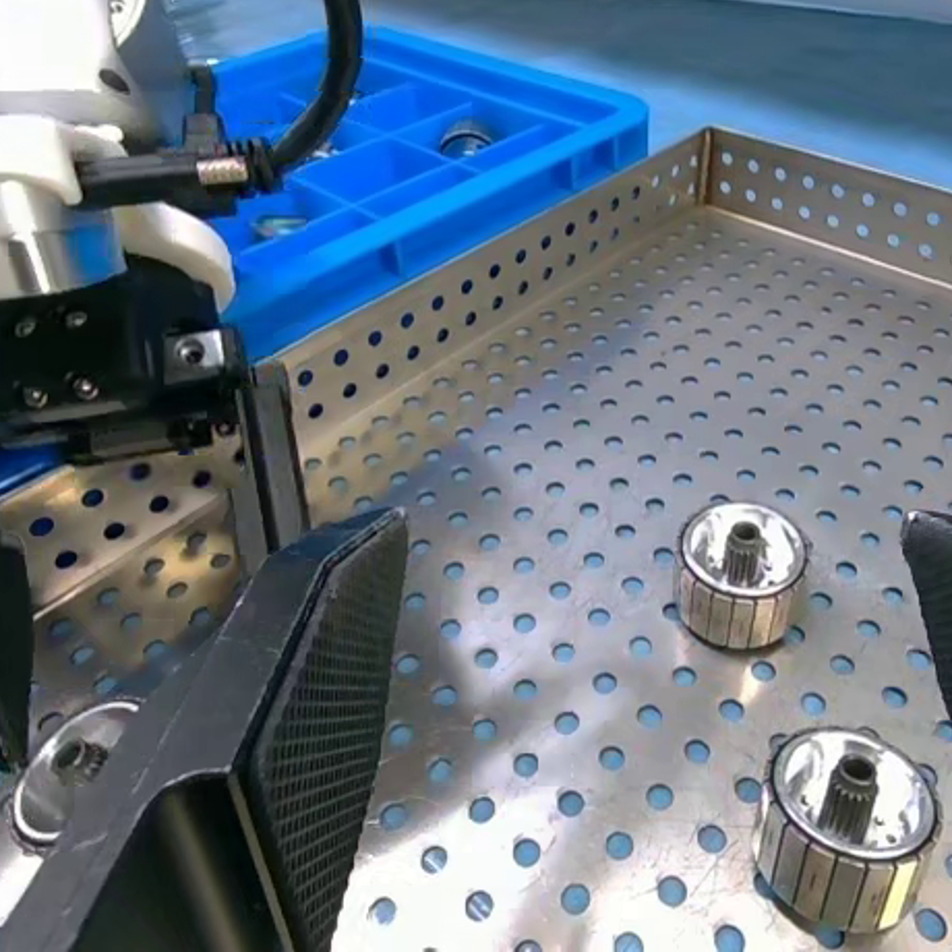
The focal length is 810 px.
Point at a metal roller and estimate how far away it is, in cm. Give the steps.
Position in the image: (849, 812)
Edges: (762, 810), (931, 849)
Apparent size = sqrt((931 - 762)**2 + (849 - 810)**2) = 173 px
Real size ~ 3.3 cm
Depth = focal length * real size / apparent size = 810 * 3.3 / 173 = 15.5 cm
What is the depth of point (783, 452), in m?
0.277
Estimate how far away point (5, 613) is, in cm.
18.5
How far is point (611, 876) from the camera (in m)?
0.182
